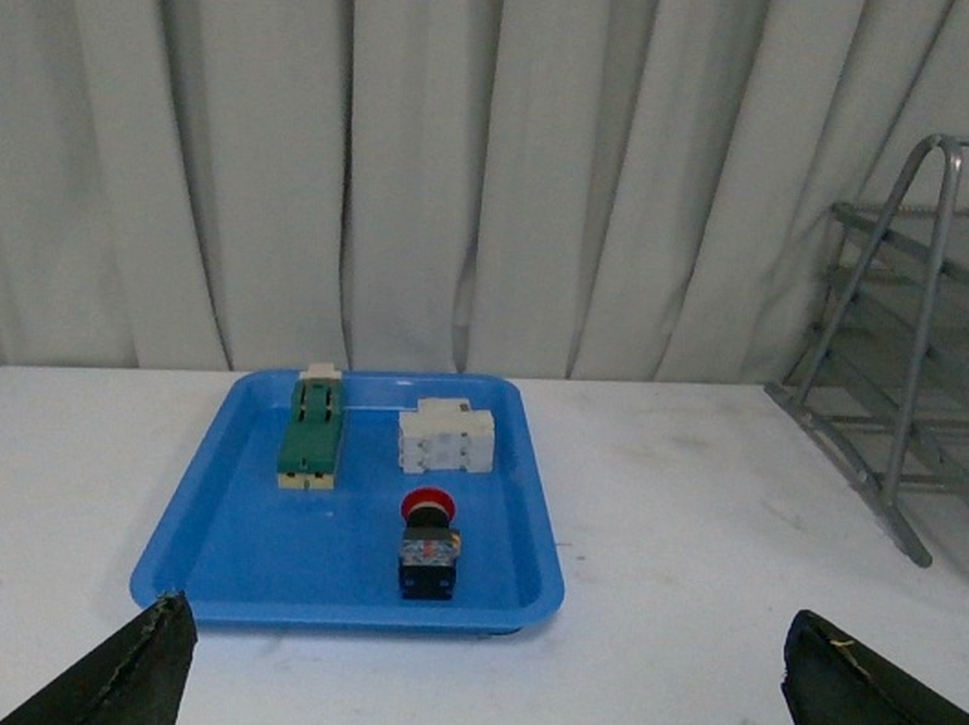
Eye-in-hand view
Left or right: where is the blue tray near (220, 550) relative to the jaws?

left

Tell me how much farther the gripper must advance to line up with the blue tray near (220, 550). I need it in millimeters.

327

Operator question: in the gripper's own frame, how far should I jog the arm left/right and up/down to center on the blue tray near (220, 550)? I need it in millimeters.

140 left; 244 down

